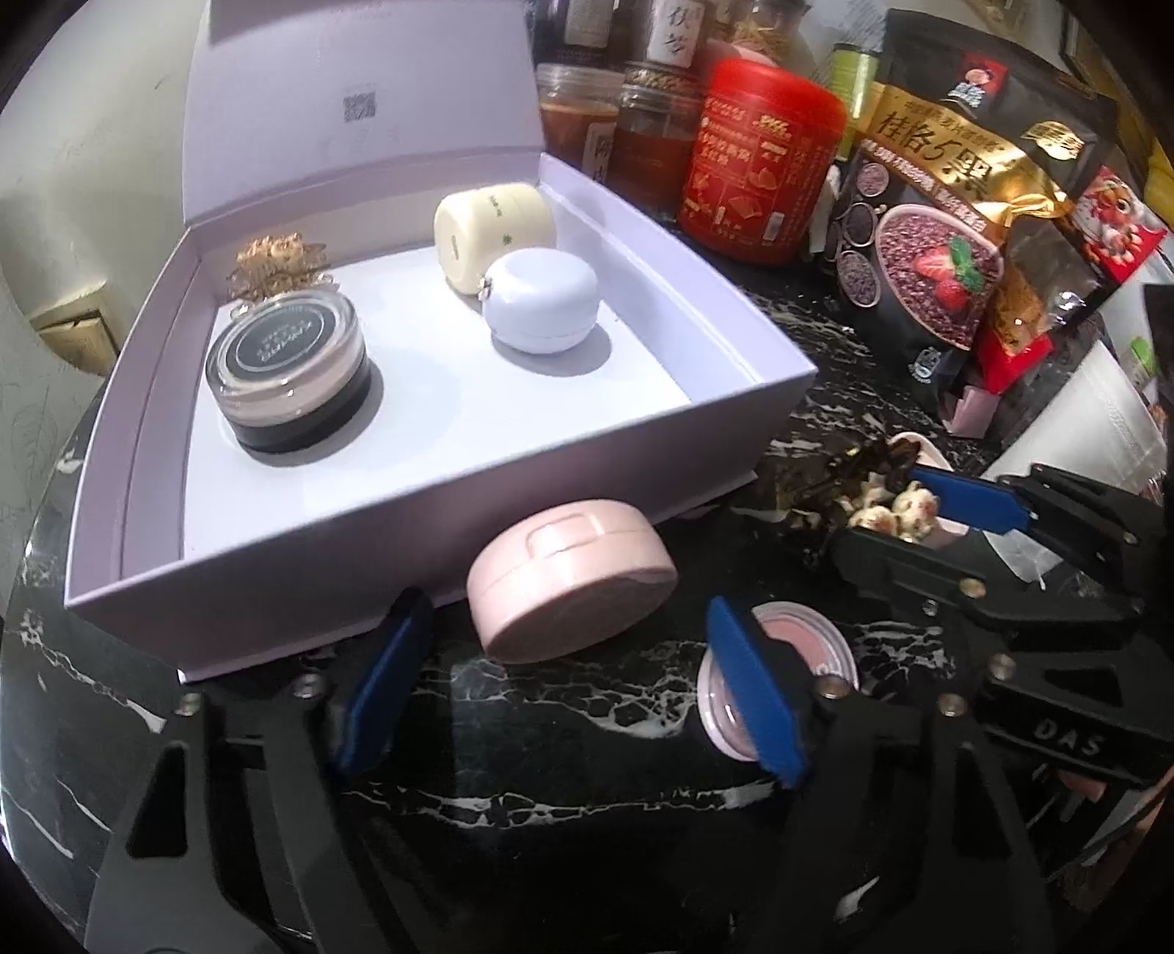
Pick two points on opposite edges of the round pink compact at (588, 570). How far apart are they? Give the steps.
True span ≈ 4.5 cm
Edge pixels: (472, 615), (661, 542)
Apparent span = √((661 - 472)² + (615 - 542)²) = 203 px
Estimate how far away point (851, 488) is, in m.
0.129
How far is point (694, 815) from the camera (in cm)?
9.7
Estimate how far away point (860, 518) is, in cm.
12.1
